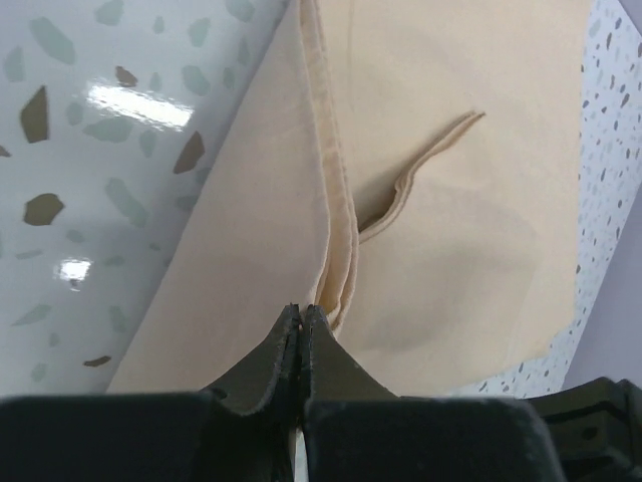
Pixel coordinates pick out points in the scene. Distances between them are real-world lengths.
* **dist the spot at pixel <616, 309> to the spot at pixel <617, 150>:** 326 mm
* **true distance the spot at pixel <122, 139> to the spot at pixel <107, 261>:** 69 mm
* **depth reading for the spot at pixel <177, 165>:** 228 mm
